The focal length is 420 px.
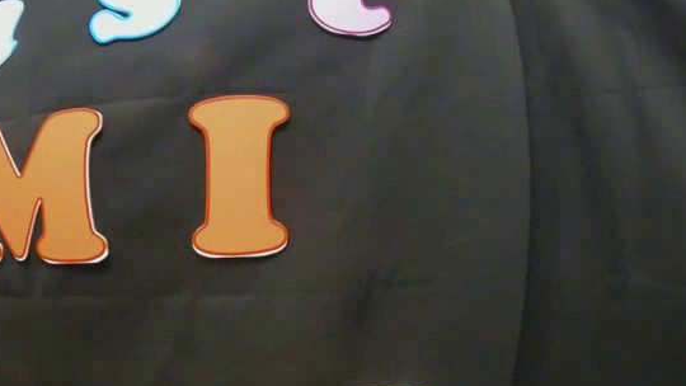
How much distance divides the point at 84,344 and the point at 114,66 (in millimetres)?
597

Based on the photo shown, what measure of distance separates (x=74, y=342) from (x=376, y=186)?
26.41 inches

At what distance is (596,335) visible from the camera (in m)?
0.570

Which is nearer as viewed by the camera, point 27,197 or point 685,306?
point 685,306

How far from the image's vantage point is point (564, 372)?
60.7 centimetres

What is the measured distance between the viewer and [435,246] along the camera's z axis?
2.420 ft

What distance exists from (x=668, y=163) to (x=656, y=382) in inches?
15.73

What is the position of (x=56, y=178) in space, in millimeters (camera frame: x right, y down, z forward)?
(-517, -54, 609)

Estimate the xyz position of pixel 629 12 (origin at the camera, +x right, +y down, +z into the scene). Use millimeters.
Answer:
(529, -421, 552)

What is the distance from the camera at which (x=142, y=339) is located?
63.4 cm

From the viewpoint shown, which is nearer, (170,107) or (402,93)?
(170,107)

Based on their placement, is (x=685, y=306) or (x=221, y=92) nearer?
(x=685, y=306)

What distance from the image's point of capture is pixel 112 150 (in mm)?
635

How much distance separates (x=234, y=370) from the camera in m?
0.663

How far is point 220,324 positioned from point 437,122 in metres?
0.579

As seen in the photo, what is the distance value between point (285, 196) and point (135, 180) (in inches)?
10.53

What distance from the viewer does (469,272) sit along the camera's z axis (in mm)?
748

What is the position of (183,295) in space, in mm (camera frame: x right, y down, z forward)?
(-281, 196, 653)

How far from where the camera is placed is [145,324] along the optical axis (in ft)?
2.089

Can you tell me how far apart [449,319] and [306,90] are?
55.6 cm

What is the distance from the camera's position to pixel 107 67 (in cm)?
63.5
